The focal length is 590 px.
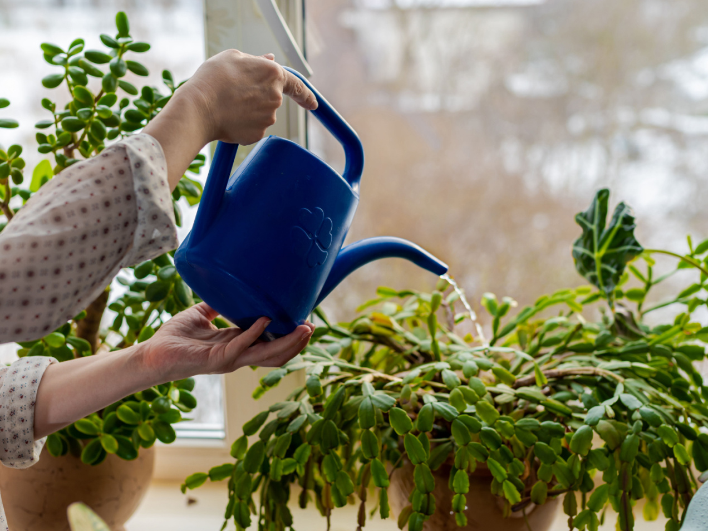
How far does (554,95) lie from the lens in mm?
1046

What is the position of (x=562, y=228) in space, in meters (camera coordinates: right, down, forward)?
(0.39, -0.07, 1.11)

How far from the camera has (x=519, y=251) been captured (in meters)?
1.12

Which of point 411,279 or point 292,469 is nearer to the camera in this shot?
point 292,469

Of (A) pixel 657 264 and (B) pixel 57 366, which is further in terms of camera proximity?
(A) pixel 657 264

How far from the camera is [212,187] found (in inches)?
19.4

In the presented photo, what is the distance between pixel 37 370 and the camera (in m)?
0.65

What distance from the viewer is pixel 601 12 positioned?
1014 millimetres

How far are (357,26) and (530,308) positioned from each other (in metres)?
0.57

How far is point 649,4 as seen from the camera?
1008mm

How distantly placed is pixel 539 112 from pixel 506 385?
509 millimetres

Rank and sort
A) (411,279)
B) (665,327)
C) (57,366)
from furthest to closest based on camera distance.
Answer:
(411,279) > (665,327) > (57,366)

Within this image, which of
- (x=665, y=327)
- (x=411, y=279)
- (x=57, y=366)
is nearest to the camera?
(x=57, y=366)

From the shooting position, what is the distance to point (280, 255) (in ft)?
1.60

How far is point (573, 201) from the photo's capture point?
1094 millimetres

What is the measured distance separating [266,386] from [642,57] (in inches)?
33.1

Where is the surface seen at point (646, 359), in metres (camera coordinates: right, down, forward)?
(0.43, 0.14, 0.89)

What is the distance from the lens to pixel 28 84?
3.39ft

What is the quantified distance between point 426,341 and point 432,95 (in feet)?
1.47

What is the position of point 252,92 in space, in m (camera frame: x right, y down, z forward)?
(-0.08, -0.14, 0.48)

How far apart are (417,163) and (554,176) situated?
25 cm

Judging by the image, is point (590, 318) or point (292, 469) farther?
point (590, 318)

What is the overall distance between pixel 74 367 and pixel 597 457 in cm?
60
